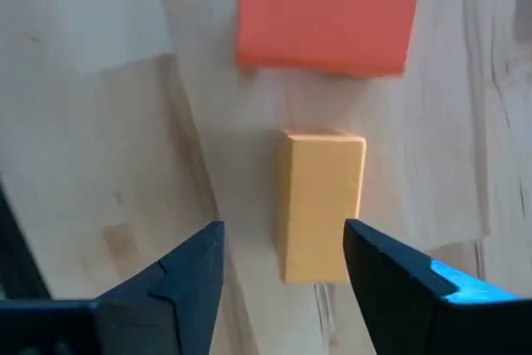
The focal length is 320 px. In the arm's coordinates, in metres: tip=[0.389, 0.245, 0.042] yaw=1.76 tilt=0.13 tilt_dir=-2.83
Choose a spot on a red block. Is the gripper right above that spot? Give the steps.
Red block: pixel (325, 35)
Where the gripper would land: (284, 218)
Offset right in the picture ≈ 0.013 m
Offset up in the picture ≈ 0.067 m
Picture right, in the arm's axes = (cos(yaw), sin(yaw)) = (cos(1.76), sin(1.76)) = (-0.188, 0.982)
Picture up, in the arm's axes = (-sin(yaw), cos(yaw)) = (-0.982, -0.188)
Move = offset right × picture right + offset up × picture up = 0.013 × (-0.188, 0.982) + 0.067 × (-0.982, -0.188) = (-0.068, 0.000) m
Target = tip + move = (0.389, 0.245) + (-0.068, 0.000) = (0.321, 0.245) m
Length of the move = √((-0.068)² + 0.000²) = 0.068 m
Lined up (within 0.02 m)? 0.068 ≥ 0.02, so no
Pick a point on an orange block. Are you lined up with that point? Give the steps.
Orange block: pixel (320, 201)
Where the gripper would land: (284, 218)
Offset right in the picture ≈ 0.013 m
Offset up in the picture ≈ 0.007 m
Picture right, in the arm's axes = (cos(yaw), sin(yaw)) = (cos(1.76), sin(1.76)) = (-0.188, 0.982)
Picture up, in the arm's axes = (-sin(yaw), cos(yaw)) = (-0.982, -0.188)
Move = offset right × picture right + offset up × picture up = 0.013 × (-0.188, 0.982) + 0.007 × (-0.982, -0.188) = (-0.009, 0.011) m
Target = tip + move = (0.389, 0.245) + (-0.009, 0.011) = (0.380, 0.256) m
Length of the move = √((-0.009)² + 0.011²) = 0.014 m
Lined up (within 0.02 m)? 0.014 < 0.02, so yes
